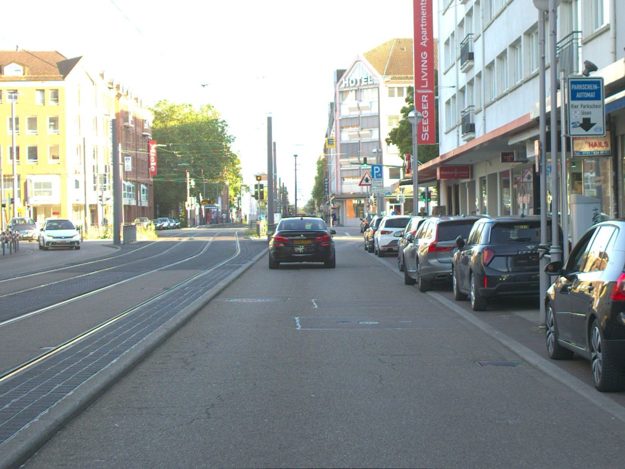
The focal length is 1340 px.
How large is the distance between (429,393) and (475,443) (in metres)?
2.59

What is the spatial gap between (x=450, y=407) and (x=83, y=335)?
22.6 feet

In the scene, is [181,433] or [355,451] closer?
[355,451]

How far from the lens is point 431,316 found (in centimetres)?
2027

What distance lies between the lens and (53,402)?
10413 mm

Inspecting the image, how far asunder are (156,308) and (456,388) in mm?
9633

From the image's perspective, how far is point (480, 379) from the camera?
1263cm

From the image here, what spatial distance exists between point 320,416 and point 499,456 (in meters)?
2.02

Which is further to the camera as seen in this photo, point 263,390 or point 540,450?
point 263,390

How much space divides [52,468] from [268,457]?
135cm

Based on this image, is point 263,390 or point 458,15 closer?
point 263,390

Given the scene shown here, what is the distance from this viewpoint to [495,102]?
162 feet

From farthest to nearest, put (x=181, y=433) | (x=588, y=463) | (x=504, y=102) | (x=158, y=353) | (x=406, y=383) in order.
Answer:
1. (x=504, y=102)
2. (x=158, y=353)
3. (x=406, y=383)
4. (x=181, y=433)
5. (x=588, y=463)

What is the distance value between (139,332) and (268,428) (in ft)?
24.1

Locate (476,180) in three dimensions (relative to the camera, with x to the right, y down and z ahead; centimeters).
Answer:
(698, -228, 5696)

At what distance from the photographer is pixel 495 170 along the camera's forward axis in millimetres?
50645

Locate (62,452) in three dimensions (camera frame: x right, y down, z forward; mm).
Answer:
(-1629, 1413, 8753)

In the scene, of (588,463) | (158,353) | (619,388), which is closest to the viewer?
(588,463)

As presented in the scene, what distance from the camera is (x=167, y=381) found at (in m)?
12.5

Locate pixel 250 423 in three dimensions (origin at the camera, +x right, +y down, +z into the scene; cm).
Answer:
(-46, 138, 984)

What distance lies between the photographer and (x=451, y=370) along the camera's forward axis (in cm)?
1338

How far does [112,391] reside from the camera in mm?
11437

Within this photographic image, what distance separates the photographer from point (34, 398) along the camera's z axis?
10607mm
